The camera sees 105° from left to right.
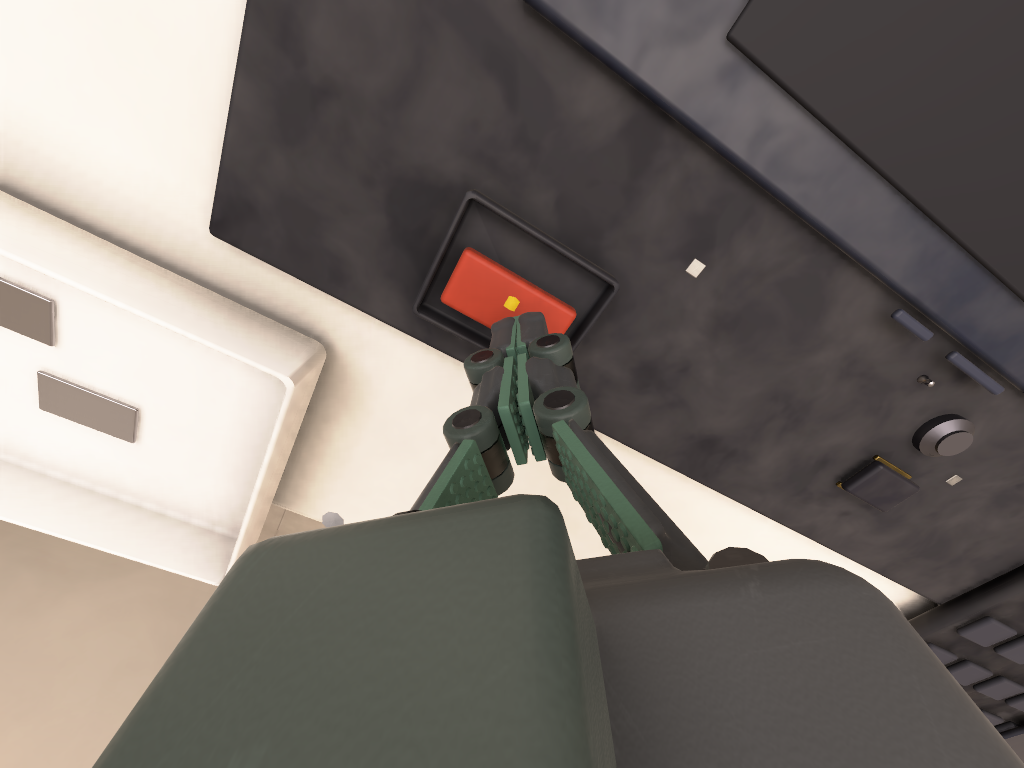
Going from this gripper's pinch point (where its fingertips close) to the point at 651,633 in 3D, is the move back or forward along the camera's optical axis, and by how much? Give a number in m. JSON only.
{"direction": "back", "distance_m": 0.131}

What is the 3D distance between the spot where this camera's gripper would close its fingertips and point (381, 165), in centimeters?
12.1

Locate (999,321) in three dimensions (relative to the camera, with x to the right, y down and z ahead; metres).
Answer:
(0.271, -0.035, 0.219)

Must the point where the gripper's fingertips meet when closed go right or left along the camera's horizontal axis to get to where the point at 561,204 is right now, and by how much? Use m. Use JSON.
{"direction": "right", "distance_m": 0.020}

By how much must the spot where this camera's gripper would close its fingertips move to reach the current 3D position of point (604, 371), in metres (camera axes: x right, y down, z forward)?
(0.054, 0.004, 0.079)

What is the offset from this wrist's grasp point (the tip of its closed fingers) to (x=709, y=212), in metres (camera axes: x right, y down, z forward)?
(0.096, -0.076, 0.031)

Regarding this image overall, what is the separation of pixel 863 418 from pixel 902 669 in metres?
0.31

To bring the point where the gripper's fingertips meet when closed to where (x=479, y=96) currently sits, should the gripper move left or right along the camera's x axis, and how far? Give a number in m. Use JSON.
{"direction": "left", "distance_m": 0.020}

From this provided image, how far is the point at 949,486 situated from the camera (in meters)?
0.29

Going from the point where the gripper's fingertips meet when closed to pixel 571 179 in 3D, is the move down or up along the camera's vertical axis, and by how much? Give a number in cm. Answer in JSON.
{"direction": "up", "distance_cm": 9.0}

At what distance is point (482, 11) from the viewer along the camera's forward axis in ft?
0.54

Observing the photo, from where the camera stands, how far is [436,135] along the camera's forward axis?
7.41 inches

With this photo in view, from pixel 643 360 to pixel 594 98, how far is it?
141mm

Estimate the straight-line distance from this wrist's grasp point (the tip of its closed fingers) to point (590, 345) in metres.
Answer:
0.08

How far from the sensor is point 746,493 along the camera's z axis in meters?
0.30

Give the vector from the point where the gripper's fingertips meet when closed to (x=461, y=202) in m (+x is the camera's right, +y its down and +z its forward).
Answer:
(-0.029, -0.073, 0.013)

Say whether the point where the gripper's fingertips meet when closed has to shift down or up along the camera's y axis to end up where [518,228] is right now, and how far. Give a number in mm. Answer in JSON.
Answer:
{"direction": "up", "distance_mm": 67}

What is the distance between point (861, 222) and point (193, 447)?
0.43 meters

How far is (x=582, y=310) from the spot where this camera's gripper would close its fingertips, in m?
0.07

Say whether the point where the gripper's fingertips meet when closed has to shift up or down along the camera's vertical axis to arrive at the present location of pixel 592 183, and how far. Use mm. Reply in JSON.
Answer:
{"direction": "up", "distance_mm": 88}
